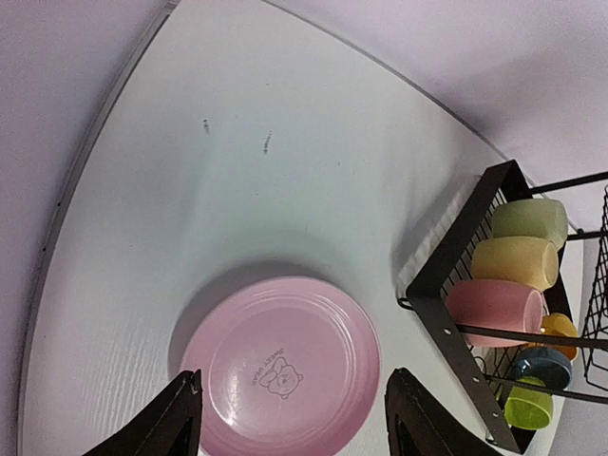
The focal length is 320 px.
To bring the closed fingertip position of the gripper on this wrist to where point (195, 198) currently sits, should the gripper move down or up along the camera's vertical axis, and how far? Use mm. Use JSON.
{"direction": "up", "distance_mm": 75}

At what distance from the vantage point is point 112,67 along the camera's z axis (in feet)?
0.79

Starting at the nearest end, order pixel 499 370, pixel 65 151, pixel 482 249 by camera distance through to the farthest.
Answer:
pixel 65 151, pixel 482 249, pixel 499 370

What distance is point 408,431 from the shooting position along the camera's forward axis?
7.4cm

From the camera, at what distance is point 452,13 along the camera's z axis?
305mm

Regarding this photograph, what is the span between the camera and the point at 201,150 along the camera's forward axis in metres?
0.29

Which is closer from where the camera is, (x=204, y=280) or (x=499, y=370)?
(x=204, y=280)

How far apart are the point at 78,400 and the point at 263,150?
294mm

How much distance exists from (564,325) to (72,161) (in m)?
0.71

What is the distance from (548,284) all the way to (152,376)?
0.44m

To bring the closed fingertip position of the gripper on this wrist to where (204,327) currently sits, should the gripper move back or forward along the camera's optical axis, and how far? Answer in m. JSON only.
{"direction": "forward", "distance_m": 0.170}

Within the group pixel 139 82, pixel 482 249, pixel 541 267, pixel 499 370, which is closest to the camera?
pixel 139 82

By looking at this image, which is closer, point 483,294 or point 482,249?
point 483,294

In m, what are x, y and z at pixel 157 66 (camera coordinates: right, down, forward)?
(-0.138, -0.157, 0.278)

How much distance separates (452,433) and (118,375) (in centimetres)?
26.6

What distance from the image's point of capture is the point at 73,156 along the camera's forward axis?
234mm

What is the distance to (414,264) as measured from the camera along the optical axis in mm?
376

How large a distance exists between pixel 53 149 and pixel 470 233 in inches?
16.32

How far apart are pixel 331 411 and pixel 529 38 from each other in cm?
50.3

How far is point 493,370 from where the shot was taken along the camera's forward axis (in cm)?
40.1

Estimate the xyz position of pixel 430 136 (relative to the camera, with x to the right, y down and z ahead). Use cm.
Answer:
(19.4, -12.4, 42.4)

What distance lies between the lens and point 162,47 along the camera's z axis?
0.28 m

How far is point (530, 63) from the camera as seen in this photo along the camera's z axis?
32.3cm

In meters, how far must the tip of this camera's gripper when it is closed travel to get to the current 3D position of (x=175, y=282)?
0.20

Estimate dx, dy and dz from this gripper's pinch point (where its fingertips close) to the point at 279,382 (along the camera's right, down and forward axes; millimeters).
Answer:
(-15, 100, 192)

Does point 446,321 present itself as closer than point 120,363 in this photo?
No

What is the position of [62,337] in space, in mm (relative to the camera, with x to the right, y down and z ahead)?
(-196, 97, 212)
